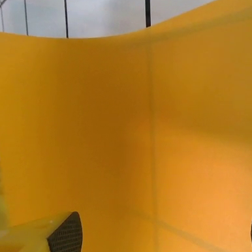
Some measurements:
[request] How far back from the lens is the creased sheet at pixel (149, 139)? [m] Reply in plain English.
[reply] Roughly 0.141m.
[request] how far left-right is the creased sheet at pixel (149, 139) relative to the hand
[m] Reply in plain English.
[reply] I'd say 0.009m left.
